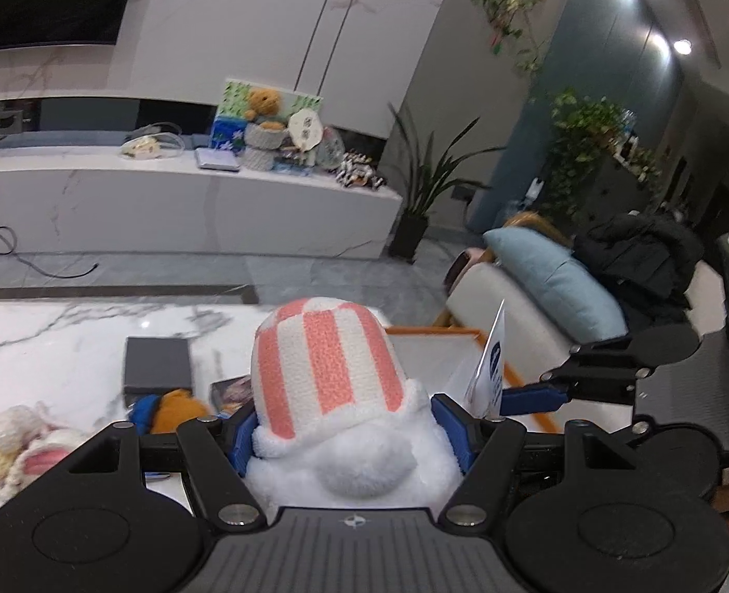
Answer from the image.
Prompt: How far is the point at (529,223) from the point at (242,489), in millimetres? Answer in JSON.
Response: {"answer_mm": 1055}

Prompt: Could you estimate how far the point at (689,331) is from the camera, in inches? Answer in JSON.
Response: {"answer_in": 6.2}

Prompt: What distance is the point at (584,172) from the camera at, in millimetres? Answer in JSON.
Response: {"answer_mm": 1996}

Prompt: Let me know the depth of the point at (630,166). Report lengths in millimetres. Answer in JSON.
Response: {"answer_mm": 2309}

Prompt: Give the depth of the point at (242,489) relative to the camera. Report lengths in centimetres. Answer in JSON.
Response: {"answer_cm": 6.7}

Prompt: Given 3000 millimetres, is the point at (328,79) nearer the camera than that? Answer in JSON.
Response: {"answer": true}

